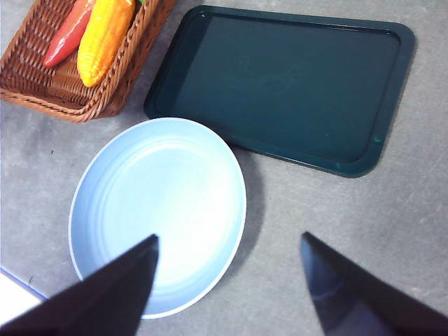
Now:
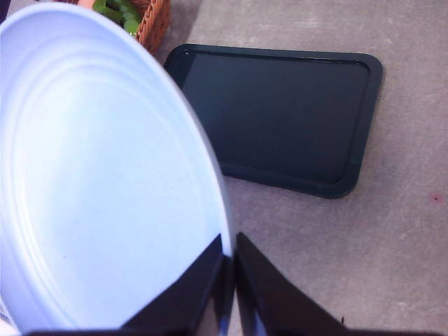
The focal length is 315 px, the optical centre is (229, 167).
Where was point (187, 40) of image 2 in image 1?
[203, 2]
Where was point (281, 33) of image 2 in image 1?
out of view
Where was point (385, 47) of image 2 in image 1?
[419, 17]
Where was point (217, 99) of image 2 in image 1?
[233, 67]
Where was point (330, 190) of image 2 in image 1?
[348, 169]
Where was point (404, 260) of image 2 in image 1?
[421, 244]
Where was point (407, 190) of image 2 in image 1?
[431, 173]
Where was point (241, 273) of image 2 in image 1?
on the gripper
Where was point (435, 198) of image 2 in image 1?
out of view
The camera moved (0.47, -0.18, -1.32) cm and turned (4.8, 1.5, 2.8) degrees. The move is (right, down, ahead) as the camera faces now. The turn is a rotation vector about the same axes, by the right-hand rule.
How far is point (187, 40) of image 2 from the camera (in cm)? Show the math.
In image 1: (203, 2)
Lens distortion: small
Without the rotation = (203, 2) rotated by (-4.8, -1.5, -2.8) degrees = (189, 35)
Disparity in y = 35 - 40 = -5 px, too small to triangulate
Depth by eye: about 44.2 cm
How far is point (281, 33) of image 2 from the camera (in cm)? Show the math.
In image 1: out of view, so can't triangulate
Depth by eye: about 39.4 cm
